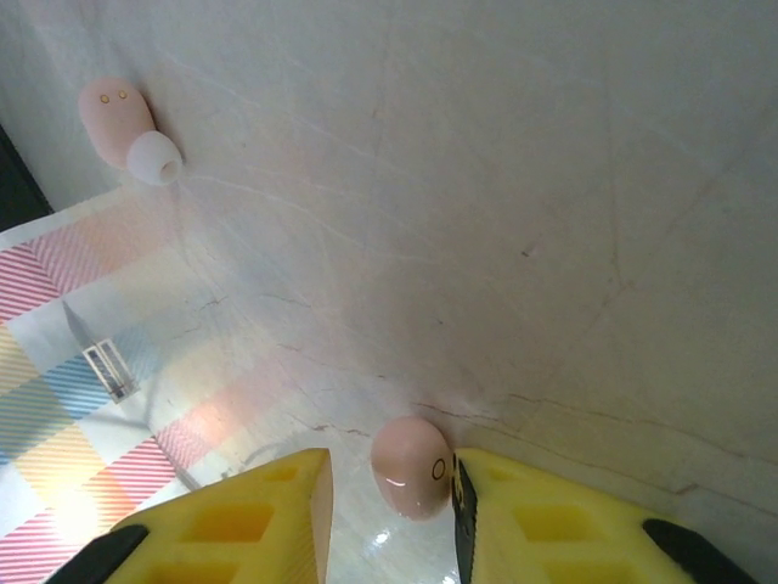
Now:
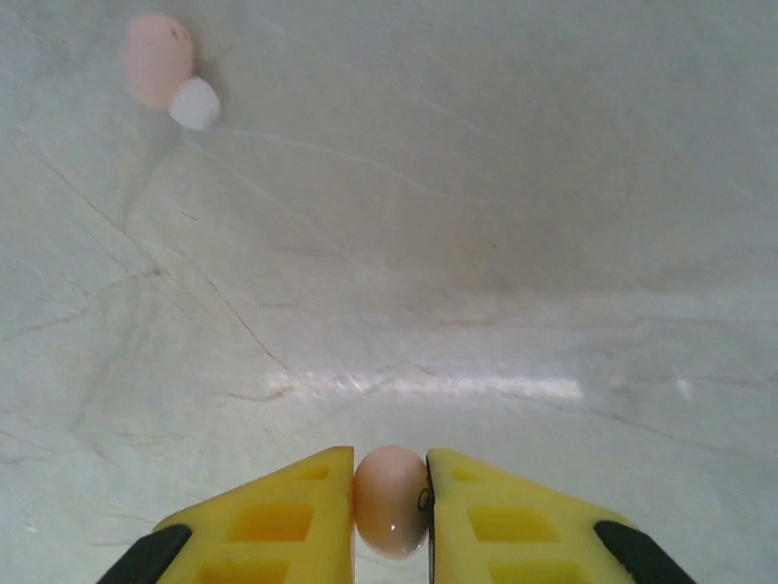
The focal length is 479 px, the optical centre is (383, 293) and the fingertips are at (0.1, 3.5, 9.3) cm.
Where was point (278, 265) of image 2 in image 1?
[275, 309]
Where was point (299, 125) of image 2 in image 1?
[230, 166]
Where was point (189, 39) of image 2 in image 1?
[135, 94]
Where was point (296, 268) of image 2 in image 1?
[286, 313]
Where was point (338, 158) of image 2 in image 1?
[267, 200]
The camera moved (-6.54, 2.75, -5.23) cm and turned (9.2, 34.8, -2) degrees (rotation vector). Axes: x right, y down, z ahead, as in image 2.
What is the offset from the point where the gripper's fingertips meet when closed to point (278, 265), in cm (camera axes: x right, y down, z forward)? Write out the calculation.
Same point in image 1: (275, 309)
Lens distortion: small
Without the rotation = (275, 309) rotated by (-9.2, -34.8, 2) degrees = (-152, 403)
Disparity in x = -152 - 278 = -430 px
Pixels from centre = -152 - 383 = -535 px
Depth = (focal length * move right - pixels from centre * move ahead) / disparity = (479 * (-6.54) - (-535) * (-5.23)) / (-430) = (-3132.66 - 2798.05) / (-430) = -5930.71 / (-430) = 13.8 cm
Right of the camera = (x - centre x) * depth / focal length = (278 - 383) * 13.8 / 479 = -3.0 cm
Down from the camera = (y - centre y) * depth / focal length = (265 - 293) * 13.8 / 479 = -0.8 cm
Offset = (right, down, depth) - fingertips = (-3.0, -0.8, 13.8) - (0.1, 3.5, 9.3) = (-3.1, -4.3, 4.5) cm
Would closing now pinch that exact spot? no
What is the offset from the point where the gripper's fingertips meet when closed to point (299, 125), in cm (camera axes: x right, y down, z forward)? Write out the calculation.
Same point in image 1: (230, 166)
Lens distortion: small
Without the rotation = (230, 166) rotated by (-9.2, -34.8, 2) degrees = (-214, 188)
Disparity in x = -214 - 299 = -513 px
Pixels from centre = -214 - 383 = -597 px
Depth = (focal length * move right - pixels from centre * move ahead) / disparity = (479 * (-6.54) - (-597) * (-5.23)) / (-513) = (-3132.66 - 3122.31) / (-513) = -6254.97 / (-513) = 12.2 cm
Right of the camera = (x - centre x) * depth / focal length = (299 - 383) * 12.2 / 479 = -2.1 cm
Down from the camera = (y - centre y) * depth / focal length = (125 - 293) * 12.2 / 479 = -4.3 cm
Offset = (right, down, depth) - fingertips = (-2.1, -4.3, 12.2) - (0.1, 3.5, 9.3) = (-2.2, -7.8, 2.9) cm
Would closing now pinch that exact spot? no
